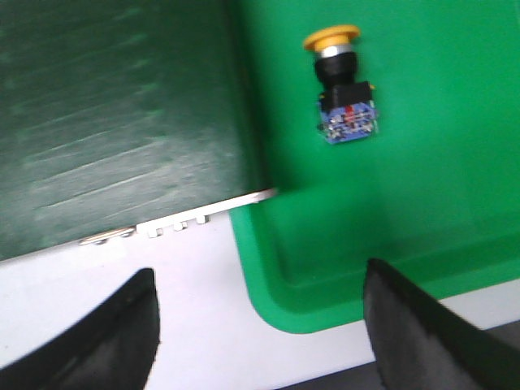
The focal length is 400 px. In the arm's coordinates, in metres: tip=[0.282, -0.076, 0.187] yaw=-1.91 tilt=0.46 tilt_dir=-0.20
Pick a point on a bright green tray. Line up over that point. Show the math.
Bright green tray: pixel (422, 204)
Spot straight below the gripper: (279, 251)
Offset right in the picture ≈ 0.107 m
Offset up in the picture ≈ 0.031 m
Picture right, in the arm's axes = (cos(yaw), sin(yaw)) = (cos(-1.91), sin(-1.91)) = (-0.333, -0.943)
Picture up, in the arm's axes = (-sin(yaw), cos(yaw)) = (0.943, -0.333)
Move = offset right × picture right + offset up × picture up = 0.107 × (-0.333, -0.943) + 0.031 × (0.943, -0.333) = (-0.006, -0.111) m
Goal = tip + move = (0.282, -0.076) + (-0.006, -0.111) = (0.276, -0.187) m
Distance to move = √((-0.006)² + (-0.111)²) = 0.111 m
Lined up already (within 0.02 m)? 0.111 ≥ 0.02, so no
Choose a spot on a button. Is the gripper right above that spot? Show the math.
Button: pixel (341, 85)
Spot straight below the gripper: (279, 251)
Offset right in the picture ≈ 0.048 m
Offset up in the picture ≈ 0.113 m
Picture right, in the arm's axes = (cos(yaw), sin(yaw)) = (cos(-1.91), sin(-1.91)) = (-0.333, -0.943)
Picture up, in the arm's axes = (-sin(yaw), cos(yaw)) = (0.943, -0.333)
Move = offset right × picture right + offset up × picture up = 0.048 × (-0.333, -0.943) + 0.113 × (0.943, -0.333) = (0.091, -0.083) m
Goal = tip + move = (0.282, -0.076) + (0.091, -0.083) = (0.373, -0.159) m
Distance to move = √(0.091² + (-0.083)²) = 0.123 m
Lined up (within 0.02 m)? 0.123 ≥ 0.02, so no
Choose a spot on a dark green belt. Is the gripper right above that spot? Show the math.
Dark green belt: pixel (114, 114)
Spot straight below the gripper: (279, 251)
Offset right in the picture ≈ -0.087 m
Offset up in the picture ≈ 0.084 m
Picture right, in the arm's axes = (cos(yaw), sin(yaw)) = (cos(-1.91), sin(-1.91)) = (-0.333, -0.943)
Picture up, in the arm's axes = (-sin(yaw), cos(yaw)) = (0.943, -0.333)
Move = offset right × picture right + offset up × picture up = -0.087 × (-0.333, -0.943) + 0.084 × (0.943, -0.333) = (0.108, 0.054) m
Goal = tip + move = (0.282, -0.076) + (0.108, 0.054) = (0.390, -0.022) m
Distance to move = √(0.108² + 0.054²) = 0.121 m
Lined up (within 0.02 m)? 0.121 ≥ 0.02, so no
